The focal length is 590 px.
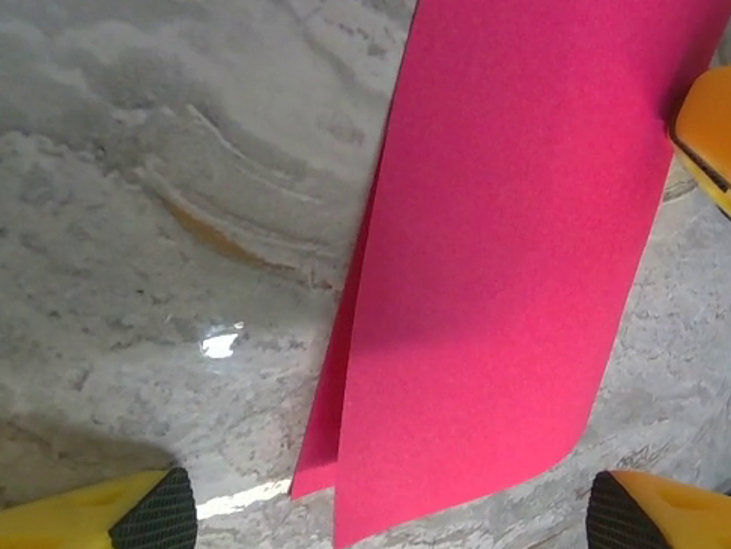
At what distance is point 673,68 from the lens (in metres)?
0.129

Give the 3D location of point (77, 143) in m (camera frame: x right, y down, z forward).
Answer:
(-0.031, -0.014, 0.065)

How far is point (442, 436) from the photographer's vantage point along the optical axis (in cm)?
13.3

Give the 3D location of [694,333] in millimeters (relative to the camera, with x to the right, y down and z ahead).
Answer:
(123, 22, 215)

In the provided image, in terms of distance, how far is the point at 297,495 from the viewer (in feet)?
0.367

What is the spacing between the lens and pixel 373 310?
10.4 cm

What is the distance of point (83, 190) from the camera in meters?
0.067

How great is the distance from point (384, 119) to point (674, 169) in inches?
3.97

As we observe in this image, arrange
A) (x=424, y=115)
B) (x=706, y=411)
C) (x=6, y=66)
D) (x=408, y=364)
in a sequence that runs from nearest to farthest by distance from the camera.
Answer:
(x=6, y=66) < (x=424, y=115) < (x=408, y=364) < (x=706, y=411)

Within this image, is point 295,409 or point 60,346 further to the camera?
point 295,409

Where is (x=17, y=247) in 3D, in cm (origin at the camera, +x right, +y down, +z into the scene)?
(-3.8, -0.3, 6.6)

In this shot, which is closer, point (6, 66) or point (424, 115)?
point (6, 66)

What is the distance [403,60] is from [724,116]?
7.8 centimetres

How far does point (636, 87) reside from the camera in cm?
12.4

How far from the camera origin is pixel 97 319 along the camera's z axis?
0.244 feet

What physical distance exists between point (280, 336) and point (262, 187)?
2.5 centimetres

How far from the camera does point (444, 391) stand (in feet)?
0.414

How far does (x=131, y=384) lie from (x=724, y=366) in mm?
262

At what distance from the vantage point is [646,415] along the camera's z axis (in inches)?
8.64

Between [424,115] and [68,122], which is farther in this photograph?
[424,115]

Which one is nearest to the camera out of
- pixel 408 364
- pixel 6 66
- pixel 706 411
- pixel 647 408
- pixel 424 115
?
pixel 6 66

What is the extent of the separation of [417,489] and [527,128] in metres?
0.084

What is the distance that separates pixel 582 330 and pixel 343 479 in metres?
0.075
